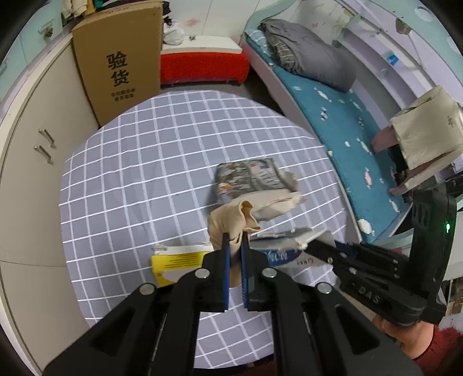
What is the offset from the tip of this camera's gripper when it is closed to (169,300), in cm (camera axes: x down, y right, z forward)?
(1.2, -2.8, -6.6)

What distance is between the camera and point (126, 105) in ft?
2.792

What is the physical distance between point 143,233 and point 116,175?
0.111 metres

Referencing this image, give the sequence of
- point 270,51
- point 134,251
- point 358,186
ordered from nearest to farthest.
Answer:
point 134,251
point 358,186
point 270,51

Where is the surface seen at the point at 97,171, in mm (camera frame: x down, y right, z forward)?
(-39, -239, 244)

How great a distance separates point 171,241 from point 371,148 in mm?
1477

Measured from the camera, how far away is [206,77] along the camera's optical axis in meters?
1.246

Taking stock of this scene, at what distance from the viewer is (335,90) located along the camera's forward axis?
1233mm

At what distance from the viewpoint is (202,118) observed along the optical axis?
33.8cm

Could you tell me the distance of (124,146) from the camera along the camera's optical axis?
0.898 feet

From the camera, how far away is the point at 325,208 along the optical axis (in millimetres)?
346

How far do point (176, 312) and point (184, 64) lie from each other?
57.71 inches

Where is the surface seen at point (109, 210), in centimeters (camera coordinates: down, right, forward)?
(2.7, -19.7, 23.3)

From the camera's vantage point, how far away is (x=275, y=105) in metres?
1.495

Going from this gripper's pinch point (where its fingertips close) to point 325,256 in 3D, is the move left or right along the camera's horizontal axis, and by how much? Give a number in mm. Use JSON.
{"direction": "right", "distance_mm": 92}

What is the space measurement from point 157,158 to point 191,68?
1242 millimetres

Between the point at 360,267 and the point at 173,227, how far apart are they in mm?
243

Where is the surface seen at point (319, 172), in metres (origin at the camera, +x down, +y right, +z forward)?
(-0.049, 0.198, 0.374)

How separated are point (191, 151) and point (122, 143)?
136mm

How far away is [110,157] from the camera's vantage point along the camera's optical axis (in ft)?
0.849

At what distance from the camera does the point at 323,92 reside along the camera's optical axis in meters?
1.114

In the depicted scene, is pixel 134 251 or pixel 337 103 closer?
pixel 134 251

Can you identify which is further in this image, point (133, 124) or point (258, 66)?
point (258, 66)

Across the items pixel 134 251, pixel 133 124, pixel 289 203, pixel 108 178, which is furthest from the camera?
pixel 133 124

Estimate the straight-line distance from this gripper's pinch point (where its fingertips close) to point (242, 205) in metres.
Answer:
0.027

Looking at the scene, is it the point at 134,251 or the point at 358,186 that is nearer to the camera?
the point at 134,251

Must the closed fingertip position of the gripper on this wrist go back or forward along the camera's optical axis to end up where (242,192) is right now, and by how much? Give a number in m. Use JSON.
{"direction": "forward", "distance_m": 0.099}
